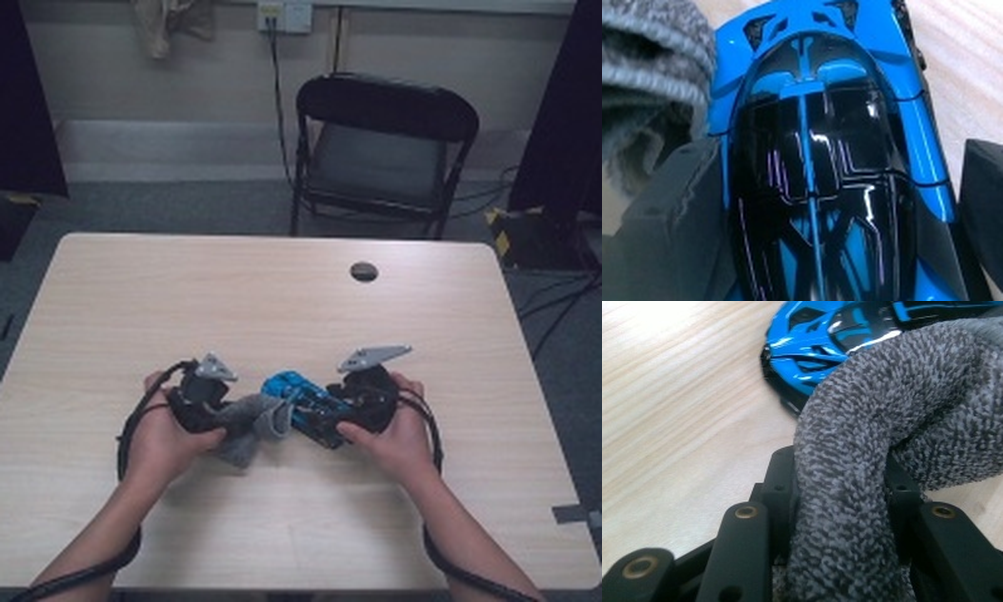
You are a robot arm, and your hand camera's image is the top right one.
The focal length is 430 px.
camera-nearest of point column 620, row 145 and the blue toy car located at column 831, row 194:
The blue toy car located at column 831, row 194.
true distance point column 941, row 286 to the blue toy car located at column 831, row 194:
1.1 inches.
range to point column 777, row 118:
4.0 inches.
